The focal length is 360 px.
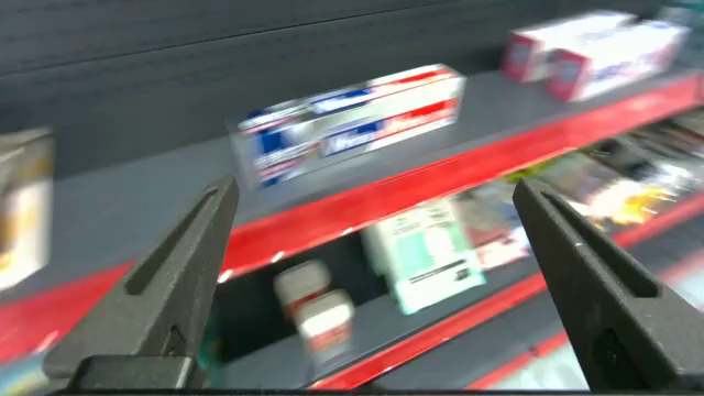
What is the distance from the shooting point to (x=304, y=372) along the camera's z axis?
62.0cm

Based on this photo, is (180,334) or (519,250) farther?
(519,250)

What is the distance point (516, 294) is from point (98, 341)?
811 millimetres

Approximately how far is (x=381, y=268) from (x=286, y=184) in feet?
1.462

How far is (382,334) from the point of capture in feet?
2.186

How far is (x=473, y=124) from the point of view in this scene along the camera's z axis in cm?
40.2

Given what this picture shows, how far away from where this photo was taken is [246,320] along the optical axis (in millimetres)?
679

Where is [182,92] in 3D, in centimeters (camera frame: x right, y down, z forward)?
(-24.0, -16.0, 51.6)

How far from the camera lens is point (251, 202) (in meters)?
0.331

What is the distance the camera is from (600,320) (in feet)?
0.288

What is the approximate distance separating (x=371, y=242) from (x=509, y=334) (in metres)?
0.631

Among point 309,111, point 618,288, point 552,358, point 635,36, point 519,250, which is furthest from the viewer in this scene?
point 552,358

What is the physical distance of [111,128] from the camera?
45.9 centimetres

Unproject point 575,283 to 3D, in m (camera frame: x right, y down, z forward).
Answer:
(0.061, 0.021, 0.098)

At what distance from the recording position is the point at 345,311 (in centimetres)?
61.7

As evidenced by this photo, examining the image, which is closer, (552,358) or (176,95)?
(176,95)

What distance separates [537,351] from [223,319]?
908 millimetres

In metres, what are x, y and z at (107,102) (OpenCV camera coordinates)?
(-0.331, -0.139, 0.492)

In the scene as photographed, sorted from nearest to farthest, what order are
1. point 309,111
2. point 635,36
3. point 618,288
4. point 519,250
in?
point 618,288 < point 309,111 < point 635,36 < point 519,250

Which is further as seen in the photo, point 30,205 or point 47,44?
point 47,44

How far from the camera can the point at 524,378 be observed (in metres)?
1.103

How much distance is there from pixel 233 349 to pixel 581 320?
0.651 metres

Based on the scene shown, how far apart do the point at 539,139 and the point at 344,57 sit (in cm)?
32.9
